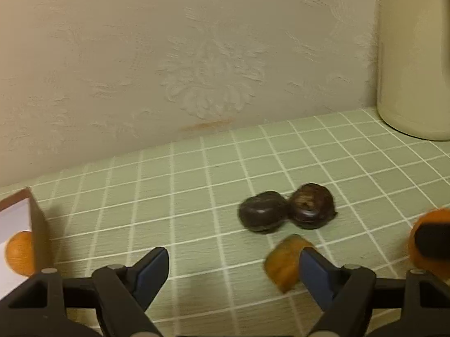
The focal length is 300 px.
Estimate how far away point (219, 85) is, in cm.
37.3
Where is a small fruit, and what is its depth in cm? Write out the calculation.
Pixel: (312, 209)
Edge pixels: (293, 222), (329, 191)
Span in pixels = sqrt((329 - 293)^2 + (222 - 191)^2) = 48 px
Real span ≈ 3.7 cm
Depth = focal length * real span / span in pixels = 300 * 3.7 / 48 = 23.1 cm
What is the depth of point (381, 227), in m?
0.221
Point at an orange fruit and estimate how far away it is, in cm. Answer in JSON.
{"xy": [19, 249], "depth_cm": 19.9}
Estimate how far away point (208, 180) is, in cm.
30.2
